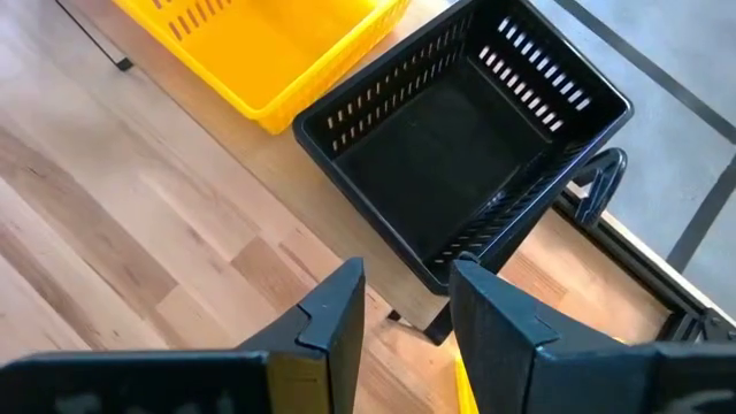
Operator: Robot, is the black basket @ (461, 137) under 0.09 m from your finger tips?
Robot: no
